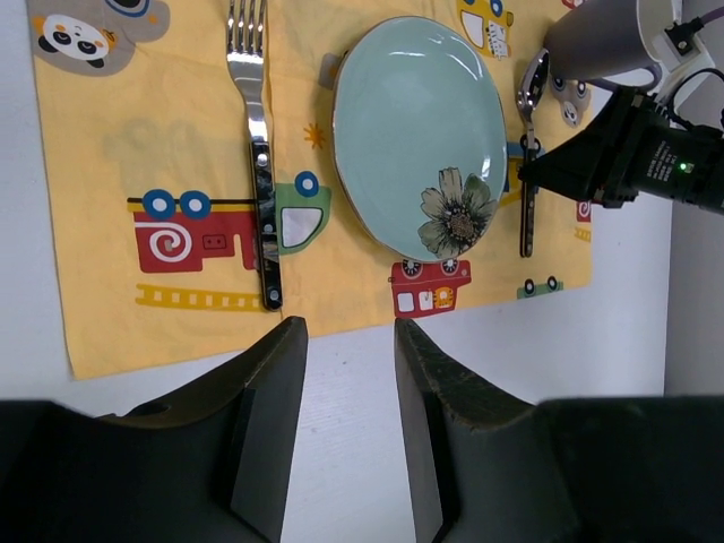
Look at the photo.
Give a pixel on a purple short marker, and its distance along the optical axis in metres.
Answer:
No purple short marker visible
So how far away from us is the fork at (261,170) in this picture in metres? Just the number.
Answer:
0.295
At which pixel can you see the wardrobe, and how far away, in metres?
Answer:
Not in the image
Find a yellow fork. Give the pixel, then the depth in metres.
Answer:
Not in the image
